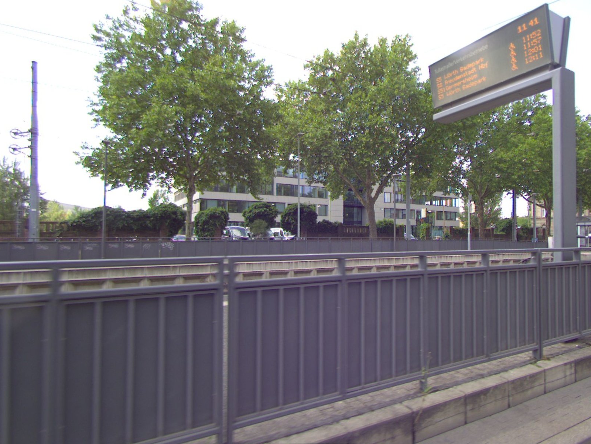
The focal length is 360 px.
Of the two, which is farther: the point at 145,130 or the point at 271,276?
the point at 145,130

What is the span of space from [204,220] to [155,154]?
13034 mm

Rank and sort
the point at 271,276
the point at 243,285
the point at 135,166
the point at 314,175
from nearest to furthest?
the point at 243,285
the point at 271,276
the point at 135,166
the point at 314,175

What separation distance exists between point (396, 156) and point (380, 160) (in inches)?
218

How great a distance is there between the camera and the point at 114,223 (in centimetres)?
3161

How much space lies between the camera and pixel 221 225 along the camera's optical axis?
3642cm

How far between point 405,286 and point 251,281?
662 centimetres

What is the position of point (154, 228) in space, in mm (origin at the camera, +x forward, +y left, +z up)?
(33061, 12426, -574)

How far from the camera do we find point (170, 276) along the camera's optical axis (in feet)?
39.2

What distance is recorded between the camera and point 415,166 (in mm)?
34171

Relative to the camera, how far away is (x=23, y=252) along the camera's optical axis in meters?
13.9

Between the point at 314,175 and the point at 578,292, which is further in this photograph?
the point at 314,175

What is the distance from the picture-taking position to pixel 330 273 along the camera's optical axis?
14536 mm

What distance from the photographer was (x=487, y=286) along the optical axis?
2.90 meters

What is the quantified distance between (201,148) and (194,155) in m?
4.98

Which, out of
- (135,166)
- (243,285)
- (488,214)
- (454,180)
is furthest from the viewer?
(488,214)

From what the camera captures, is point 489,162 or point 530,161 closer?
point 530,161

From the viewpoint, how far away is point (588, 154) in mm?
42173

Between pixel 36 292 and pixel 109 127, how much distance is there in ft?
44.3

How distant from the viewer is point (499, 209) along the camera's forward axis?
239 feet

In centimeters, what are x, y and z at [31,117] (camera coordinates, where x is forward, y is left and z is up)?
(2182, 1497, 568)

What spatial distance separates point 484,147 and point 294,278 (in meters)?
31.0

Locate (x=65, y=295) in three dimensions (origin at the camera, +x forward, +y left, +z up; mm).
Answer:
(10022, 6034, -1859)
